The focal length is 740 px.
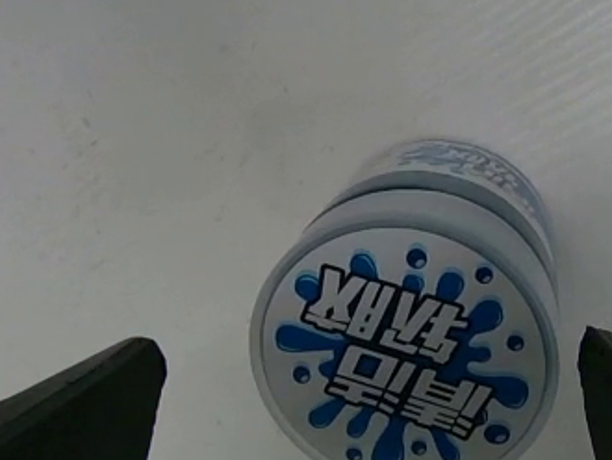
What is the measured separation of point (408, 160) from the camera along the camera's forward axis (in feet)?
0.600

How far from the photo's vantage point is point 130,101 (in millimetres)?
224

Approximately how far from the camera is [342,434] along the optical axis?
0.155 m

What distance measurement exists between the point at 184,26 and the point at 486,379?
131mm

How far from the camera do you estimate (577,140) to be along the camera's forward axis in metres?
0.191

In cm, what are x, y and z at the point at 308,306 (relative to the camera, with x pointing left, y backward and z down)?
(-0.1, -14.8, 1.6)

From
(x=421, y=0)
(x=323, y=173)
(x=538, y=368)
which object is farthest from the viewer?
(x=323, y=173)

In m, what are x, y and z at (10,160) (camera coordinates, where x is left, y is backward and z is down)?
(0.092, -0.242, -0.022)

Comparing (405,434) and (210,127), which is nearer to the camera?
(405,434)

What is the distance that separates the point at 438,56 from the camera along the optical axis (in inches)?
7.69

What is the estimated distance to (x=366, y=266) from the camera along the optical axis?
14.2 cm

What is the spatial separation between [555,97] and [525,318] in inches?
3.09

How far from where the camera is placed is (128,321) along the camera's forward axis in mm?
249

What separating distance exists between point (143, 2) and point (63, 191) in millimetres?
65

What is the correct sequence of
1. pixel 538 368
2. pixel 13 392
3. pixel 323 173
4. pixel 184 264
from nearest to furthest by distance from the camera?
pixel 538 368 < pixel 323 173 < pixel 184 264 < pixel 13 392

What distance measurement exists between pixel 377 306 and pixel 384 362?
0.040 ft

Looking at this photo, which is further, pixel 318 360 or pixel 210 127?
pixel 210 127

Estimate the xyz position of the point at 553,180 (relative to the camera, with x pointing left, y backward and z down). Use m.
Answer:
(-0.068, -0.196, -0.014)

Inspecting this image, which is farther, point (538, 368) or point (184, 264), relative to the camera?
point (184, 264)

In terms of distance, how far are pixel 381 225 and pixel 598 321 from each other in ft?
0.329

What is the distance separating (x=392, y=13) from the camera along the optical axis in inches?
7.69

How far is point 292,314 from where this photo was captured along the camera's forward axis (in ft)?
0.492

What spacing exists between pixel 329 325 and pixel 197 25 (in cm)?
10.5
